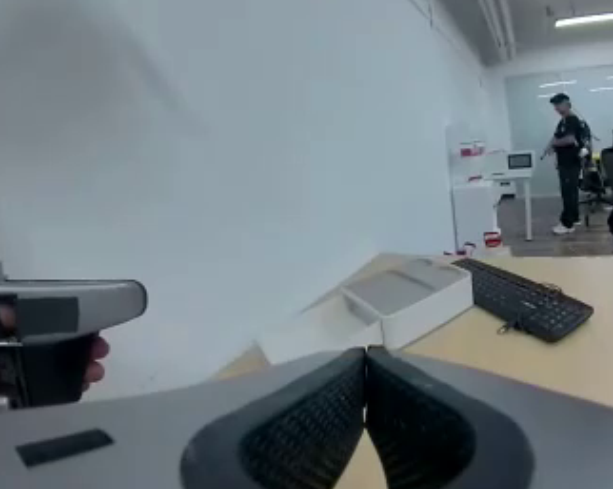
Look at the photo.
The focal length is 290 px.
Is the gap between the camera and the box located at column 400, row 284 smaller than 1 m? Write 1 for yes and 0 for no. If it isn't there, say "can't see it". 1
